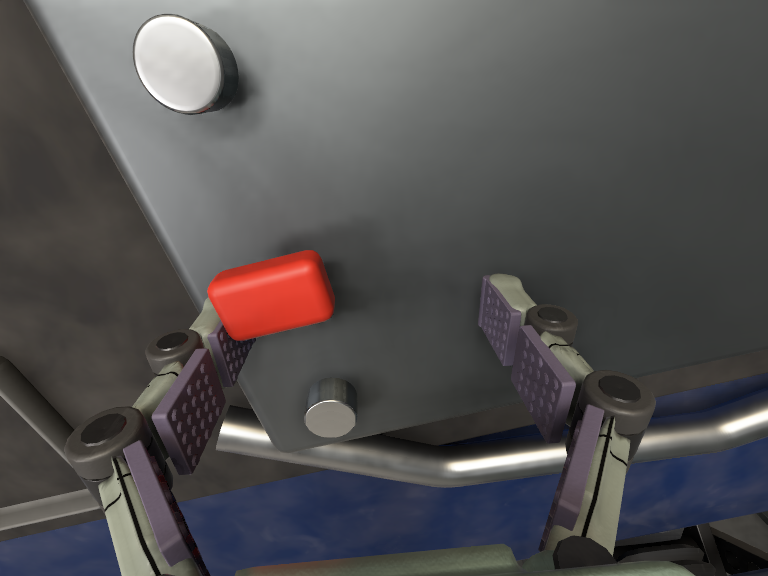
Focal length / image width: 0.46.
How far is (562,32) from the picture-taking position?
0.11 meters

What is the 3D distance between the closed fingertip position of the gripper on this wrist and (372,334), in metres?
0.01

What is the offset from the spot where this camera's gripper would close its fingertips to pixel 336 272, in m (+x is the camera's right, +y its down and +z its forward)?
(-0.011, -0.017, -0.001)

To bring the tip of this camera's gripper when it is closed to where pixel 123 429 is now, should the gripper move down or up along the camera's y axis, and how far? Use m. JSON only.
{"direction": "down", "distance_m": 0.020}

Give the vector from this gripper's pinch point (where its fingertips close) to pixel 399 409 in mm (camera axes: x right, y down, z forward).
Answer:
(14, 46, 34)

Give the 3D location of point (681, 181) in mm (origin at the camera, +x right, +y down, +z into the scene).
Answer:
(105, -37, 130)

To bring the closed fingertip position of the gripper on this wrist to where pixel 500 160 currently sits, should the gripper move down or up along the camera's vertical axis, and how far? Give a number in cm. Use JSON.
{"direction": "up", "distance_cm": 5.3}

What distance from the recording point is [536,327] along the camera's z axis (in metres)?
0.11

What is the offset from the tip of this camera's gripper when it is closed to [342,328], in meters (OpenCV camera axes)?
(-0.010, 0.005, 0.011)

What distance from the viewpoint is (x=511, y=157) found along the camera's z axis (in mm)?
123

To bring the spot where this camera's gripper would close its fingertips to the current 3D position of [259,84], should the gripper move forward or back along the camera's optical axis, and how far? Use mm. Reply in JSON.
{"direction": "back", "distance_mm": 31}

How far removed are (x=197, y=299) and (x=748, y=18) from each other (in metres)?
0.20

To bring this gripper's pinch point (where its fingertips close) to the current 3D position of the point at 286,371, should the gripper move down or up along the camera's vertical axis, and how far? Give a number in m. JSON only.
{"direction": "down", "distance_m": 0.025}

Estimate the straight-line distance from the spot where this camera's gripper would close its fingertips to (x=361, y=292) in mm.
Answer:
10

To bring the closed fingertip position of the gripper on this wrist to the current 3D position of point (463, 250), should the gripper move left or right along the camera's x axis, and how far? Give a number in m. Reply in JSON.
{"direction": "right", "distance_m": 0.036}

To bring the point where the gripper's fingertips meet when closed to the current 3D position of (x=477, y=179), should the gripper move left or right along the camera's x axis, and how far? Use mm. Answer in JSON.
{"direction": "right", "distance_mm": 38}

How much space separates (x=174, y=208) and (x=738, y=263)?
213 millimetres

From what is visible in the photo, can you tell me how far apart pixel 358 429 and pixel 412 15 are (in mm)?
163

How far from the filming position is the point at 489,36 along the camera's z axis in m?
0.11

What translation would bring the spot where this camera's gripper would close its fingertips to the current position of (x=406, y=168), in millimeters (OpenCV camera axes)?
(14, -51, -17)
